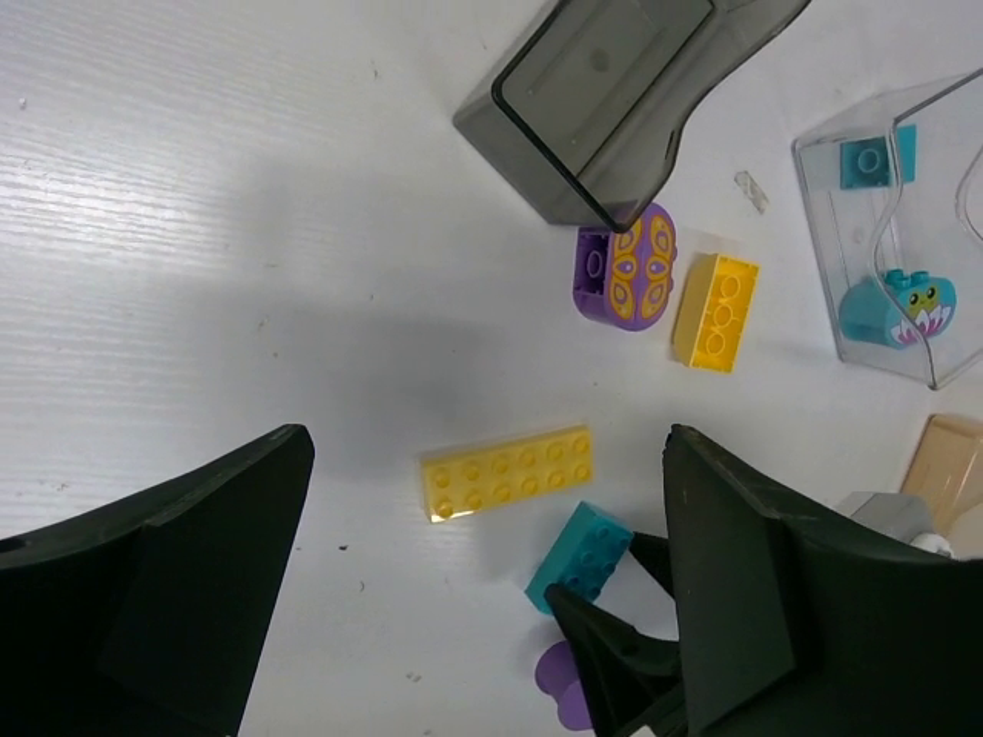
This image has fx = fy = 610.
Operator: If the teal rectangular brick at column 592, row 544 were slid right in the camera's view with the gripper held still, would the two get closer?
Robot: no
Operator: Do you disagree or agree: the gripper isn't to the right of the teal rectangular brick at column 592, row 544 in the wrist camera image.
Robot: agree
